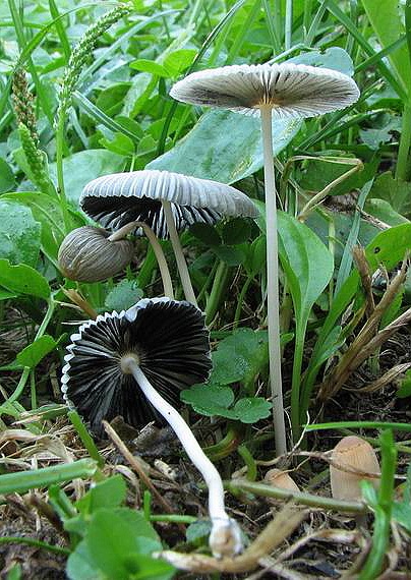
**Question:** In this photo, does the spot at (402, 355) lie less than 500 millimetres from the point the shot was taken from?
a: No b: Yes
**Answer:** b

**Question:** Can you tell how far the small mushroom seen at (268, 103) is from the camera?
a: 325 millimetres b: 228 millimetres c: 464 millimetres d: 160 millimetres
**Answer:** b

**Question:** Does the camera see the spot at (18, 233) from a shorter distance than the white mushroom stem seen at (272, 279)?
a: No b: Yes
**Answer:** a

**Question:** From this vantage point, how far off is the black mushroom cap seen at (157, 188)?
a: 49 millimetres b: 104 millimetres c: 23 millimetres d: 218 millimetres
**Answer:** d

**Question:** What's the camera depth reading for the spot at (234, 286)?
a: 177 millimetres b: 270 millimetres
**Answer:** b

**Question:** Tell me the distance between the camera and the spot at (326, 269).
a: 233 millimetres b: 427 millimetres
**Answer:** a

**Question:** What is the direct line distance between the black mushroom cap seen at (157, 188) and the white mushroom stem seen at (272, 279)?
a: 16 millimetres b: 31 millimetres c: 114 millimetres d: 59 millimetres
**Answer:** b

